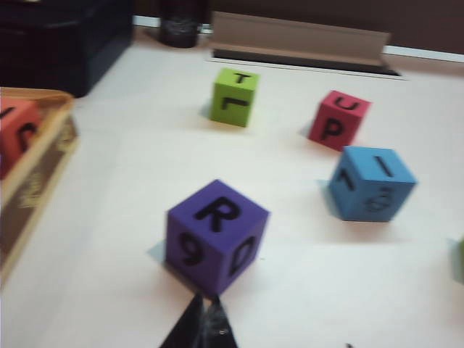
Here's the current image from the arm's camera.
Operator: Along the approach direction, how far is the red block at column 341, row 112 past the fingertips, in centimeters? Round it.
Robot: Around 30 centimeters
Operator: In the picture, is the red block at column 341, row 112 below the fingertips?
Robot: No
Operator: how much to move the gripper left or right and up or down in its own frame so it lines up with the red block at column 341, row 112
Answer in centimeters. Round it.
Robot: Right 12 centimeters and down 4 centimeters
